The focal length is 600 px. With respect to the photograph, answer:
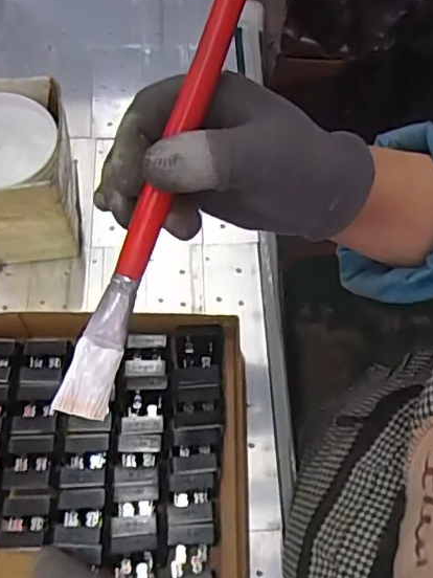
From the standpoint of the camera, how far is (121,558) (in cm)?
39.4

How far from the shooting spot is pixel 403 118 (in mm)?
1195

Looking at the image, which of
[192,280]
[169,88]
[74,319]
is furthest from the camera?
[192,280]

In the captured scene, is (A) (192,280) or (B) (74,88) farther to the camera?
(B) (74,88)

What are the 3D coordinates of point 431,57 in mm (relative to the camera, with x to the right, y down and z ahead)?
(397, -427, 1111)

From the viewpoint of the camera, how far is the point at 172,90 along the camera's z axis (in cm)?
27.5

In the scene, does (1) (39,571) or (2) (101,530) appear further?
(2) (101,530)

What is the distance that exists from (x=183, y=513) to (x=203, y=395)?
3.26 inches

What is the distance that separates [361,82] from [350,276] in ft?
2.803

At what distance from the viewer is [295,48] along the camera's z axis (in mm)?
1132

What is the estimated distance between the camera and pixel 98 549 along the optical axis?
39.4 centimetres

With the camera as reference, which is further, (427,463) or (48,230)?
(48,230)

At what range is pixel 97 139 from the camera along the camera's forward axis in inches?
23.29

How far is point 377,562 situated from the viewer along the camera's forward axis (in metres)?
0.315

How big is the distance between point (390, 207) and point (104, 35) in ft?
1.460

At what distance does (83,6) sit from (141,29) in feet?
0.243

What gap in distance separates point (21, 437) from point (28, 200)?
0.560 ft

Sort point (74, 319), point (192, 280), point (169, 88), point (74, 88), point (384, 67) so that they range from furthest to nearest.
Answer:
point (384, 67), point (74, 88), point (192, 280), point (74, 319), point (169, 88)

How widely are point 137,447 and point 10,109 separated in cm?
28.8

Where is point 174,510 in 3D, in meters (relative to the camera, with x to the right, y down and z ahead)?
(-0.029, 0.150, 0.408)

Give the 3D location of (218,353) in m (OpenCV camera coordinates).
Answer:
(0.001, 0.049, 0.459)

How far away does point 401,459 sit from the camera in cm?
35.4

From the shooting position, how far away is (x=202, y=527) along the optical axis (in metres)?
0.401
